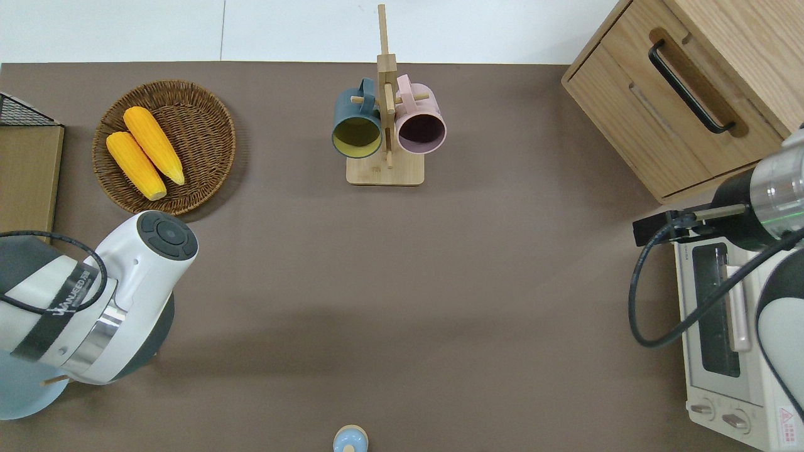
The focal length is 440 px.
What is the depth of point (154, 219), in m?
0.470
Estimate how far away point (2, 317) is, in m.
0.367
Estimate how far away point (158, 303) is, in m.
0.456
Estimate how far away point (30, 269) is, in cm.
38.4
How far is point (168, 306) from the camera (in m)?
0.477
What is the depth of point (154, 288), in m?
0.450
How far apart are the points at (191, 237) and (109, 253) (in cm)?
8.0
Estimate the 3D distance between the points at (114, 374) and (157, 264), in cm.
11.1
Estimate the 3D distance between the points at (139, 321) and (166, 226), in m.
0.104
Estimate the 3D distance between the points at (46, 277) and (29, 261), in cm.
1.9
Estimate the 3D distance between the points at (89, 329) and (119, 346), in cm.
3.1
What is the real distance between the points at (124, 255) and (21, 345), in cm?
11.1
